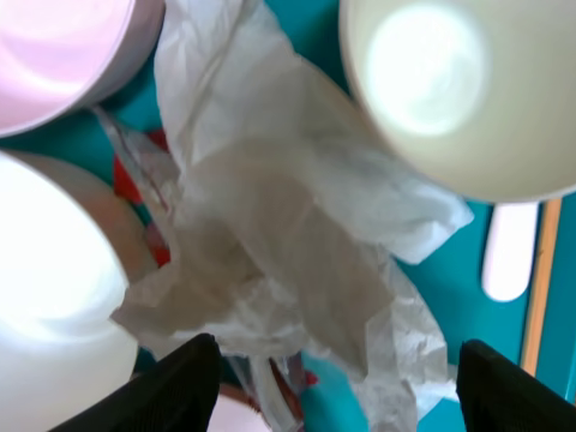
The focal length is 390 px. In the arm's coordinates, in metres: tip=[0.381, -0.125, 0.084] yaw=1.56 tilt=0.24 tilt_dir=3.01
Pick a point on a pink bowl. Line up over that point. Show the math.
Pink bowl: pixel (49, 53)
Going straight down, the gripper lands at: (335, 306)
Offset right in the picture ≈ -0.115 m
Offset up in the picture ≈ 0.084 m
Picture right, in the arm's axes = (cos(yaw), sin(yaw)) = (cos(1.56), sin(1.56)) = (0.011, 1.000)
Picture up, in the arm's axes = (-sin(yaw), cos(yaw)) = (-1.000, 0.011)
Move = offset right * picture right + offset up * picture up = -0.115 * (0.011, 1.000) + 0.084 * (-1.000, 0.011) = (-0.085, -0.114) m
New position = tip + move = (0.381, -0.125) + (-0.085, -0.114) = (0.296, -0.239) m
Length of the move = sqrt((-0.085)^2 + (-0.114)^2) = 0.142 m
Lined up to begin with (within 0.02 m)? 0.142 >= 0.02, so no
